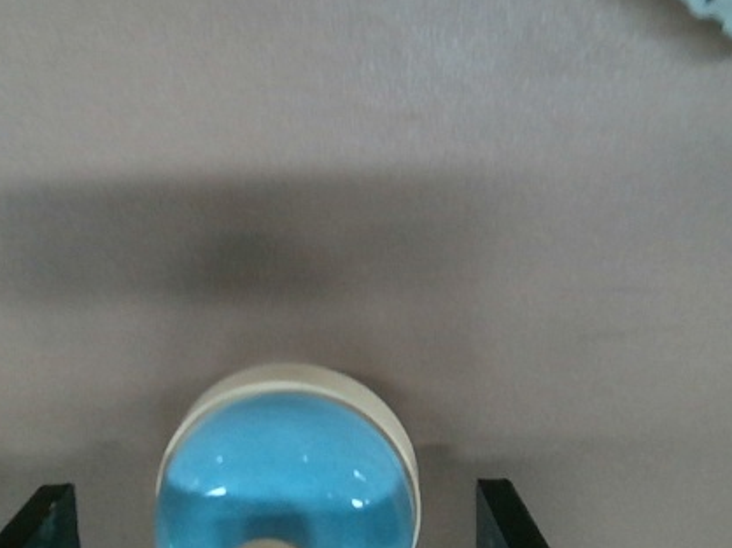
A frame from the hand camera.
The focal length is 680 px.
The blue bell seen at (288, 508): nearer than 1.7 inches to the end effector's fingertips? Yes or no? yes
